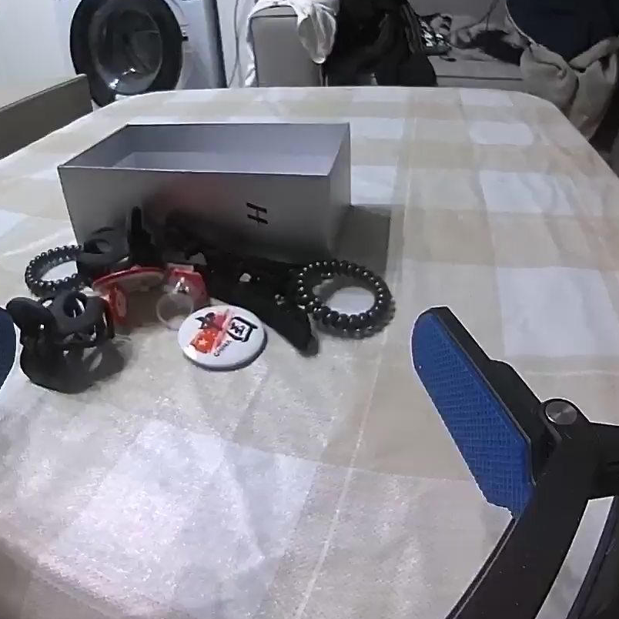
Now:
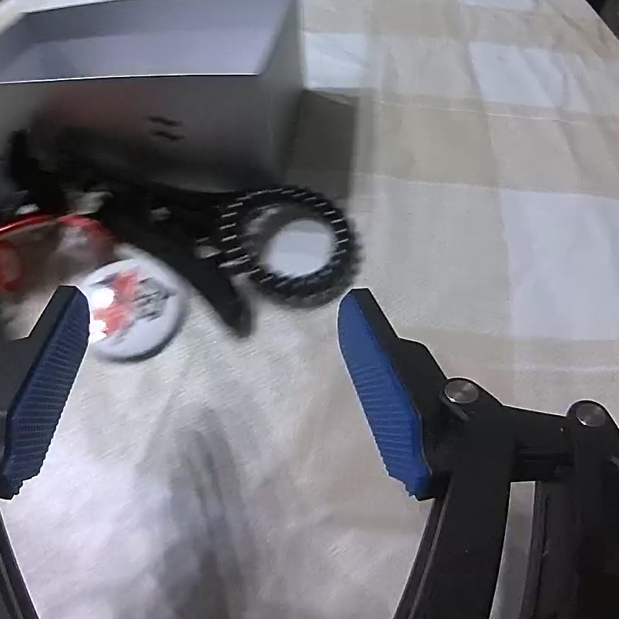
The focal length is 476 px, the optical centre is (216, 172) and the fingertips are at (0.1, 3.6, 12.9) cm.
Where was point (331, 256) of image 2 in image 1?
[373, 305]
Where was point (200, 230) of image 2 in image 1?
[276, 287]
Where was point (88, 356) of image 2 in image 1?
[189, 368]
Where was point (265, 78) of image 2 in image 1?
[331, 183]
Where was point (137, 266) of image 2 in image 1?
[226, 309]
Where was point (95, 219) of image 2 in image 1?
[198, 273]
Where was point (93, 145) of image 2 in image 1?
[196, 224]
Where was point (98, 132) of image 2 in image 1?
[201, 214]
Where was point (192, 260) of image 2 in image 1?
[270, 306]
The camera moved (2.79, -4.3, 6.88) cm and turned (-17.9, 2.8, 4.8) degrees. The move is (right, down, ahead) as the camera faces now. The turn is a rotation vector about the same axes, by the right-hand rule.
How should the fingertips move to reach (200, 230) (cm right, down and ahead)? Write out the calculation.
Match in image 1: (276, 287)
Lens distortion: small
With the camera's turn undone = (276, 287) rotated by (17.9, -2.8, -4.8) degrees = (254, 132)
Disparity in y = 132 − 230 = -98 px
Pixels from centre = 132 − 172 = -40 px
Depth = (focal length × move down − pixels from centre × move ahead) / disparity = (476 × (-4.3) − (-40) × 6.88) / (-98) = (-2046.8 − (-275.2)) / (-98) = -1771.6 / (-98) = 18.1 cm
Right of the camera = (x − centre x) × depth / focal length = (200 − 216) × 18.1 / 476 = -0.6 cm
Down from the camera = (y − centre y) × depth / focal length = (230 − 172) × 18.1 / 476 = 2.2 cm
From the fingertips = (right, down, depth) − fingertips = (-0.6, 2.2, 18.1) − (0.1, 3.6, 12.9) = (-0.7, -1.4, 5.2) cm
Would closing now pinch that exact spot? no
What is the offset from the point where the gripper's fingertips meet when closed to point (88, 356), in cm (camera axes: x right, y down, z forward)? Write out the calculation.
Match in image 1: (189, 368)
Lens distortion: noticeable, but triangulation still works here
With the camera's turn undone = (189, 368) rotated by (17.9, -2.8, -4.8) degrees = (178, 212)
Disparity in y = 212 − 356 = -144 px
Pixels from centre = 212 − 172 = 40 px
Depth = (focal length × move down − pixels from centre × move ahead) / disparity = (476 × (-4.3) − 40 × 6.88) / (-144) = (-2046.8 − 275.2) / (-144) = -2322 / (-144) = 16.1 cm
Right of the camera ≈ -4.7 cm
Down from the camera ≈ 6.8 cm
From the fingertips = (right, down, depth) − fingertips = (-4.7, 6.8, 16.1) − (0.1, 3.6, 12.9) = (-4.8, 3.2, 3.2) cm
Would closing now pinch that exact spot? no
